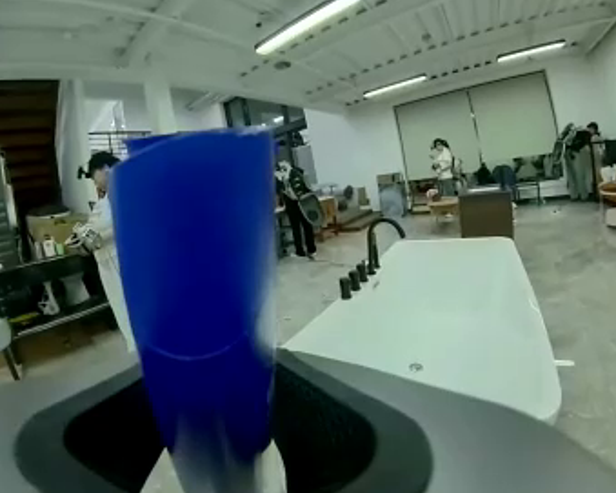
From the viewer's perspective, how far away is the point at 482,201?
93.95 inches

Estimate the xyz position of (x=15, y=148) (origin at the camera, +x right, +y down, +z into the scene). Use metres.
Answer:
(-3.537, -1.200, 2.026)

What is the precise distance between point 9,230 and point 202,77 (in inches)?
118.35

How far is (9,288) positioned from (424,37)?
18.560 ft

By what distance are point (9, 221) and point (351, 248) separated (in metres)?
4.36

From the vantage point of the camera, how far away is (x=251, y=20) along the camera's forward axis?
92.97 inches

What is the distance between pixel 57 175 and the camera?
2709 mm

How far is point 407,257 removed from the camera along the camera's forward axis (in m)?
1.65

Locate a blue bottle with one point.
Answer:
[193,279]

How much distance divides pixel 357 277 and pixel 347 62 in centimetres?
423.8

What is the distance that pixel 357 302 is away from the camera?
1176 mm

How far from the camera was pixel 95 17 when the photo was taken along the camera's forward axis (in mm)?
1426

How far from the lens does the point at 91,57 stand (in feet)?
6.23

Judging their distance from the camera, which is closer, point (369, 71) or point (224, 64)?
point (224, 64)

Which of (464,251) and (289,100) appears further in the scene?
(289,100)

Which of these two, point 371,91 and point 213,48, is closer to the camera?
point 213,48

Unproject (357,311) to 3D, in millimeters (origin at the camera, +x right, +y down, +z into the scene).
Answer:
(195, 254, 1100)

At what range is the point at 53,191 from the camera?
2.78 metres
